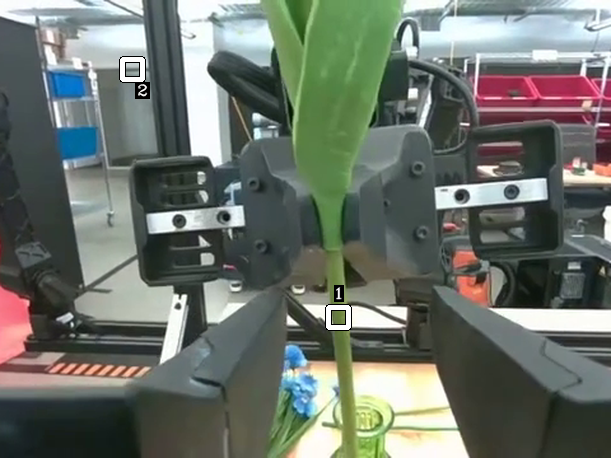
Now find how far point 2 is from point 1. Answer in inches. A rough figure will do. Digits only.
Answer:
211
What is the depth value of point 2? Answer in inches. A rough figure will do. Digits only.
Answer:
187
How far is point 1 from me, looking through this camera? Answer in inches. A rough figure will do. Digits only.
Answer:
5
